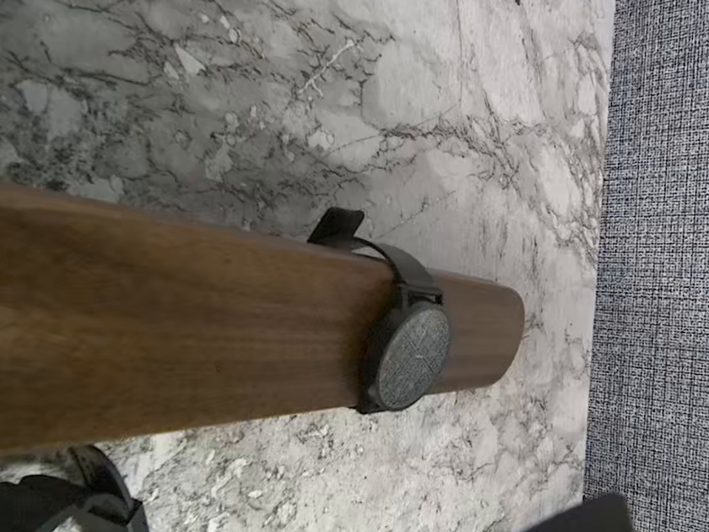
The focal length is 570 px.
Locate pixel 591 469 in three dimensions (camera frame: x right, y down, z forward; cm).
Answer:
(30.8, 24.6, 68.0)

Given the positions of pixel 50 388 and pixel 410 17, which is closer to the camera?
pixel 50 388

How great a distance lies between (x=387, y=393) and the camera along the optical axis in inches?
7.55

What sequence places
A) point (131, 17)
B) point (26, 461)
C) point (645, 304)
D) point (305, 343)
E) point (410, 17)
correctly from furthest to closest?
point (645, 304), point (410, 17), point (131, 17), point (26, 461), point (305, 343)

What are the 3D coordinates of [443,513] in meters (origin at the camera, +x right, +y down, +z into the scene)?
(0.064, 0.163, 0.381)

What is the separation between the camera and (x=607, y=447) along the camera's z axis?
0.67m

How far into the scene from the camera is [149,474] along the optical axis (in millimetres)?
221

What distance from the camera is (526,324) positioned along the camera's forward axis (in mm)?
475

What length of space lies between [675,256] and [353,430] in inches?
20.33

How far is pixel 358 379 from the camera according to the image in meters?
0.19

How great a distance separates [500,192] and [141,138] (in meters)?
0.28

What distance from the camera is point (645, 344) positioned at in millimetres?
649

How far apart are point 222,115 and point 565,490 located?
51.3cm

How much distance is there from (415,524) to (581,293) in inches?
13.09

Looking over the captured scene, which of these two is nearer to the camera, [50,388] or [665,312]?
[50,388]

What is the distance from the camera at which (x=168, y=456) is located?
227 millimetres

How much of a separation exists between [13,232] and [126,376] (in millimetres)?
35

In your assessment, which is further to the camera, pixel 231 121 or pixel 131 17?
pixel 231 121

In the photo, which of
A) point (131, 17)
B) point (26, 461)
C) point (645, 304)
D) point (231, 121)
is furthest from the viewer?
point (645, 304)

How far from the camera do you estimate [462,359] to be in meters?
0.23

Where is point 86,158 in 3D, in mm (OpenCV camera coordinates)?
(-86, -32, 204)

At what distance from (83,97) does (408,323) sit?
12.7 centimetres

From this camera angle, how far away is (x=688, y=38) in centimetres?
64.6
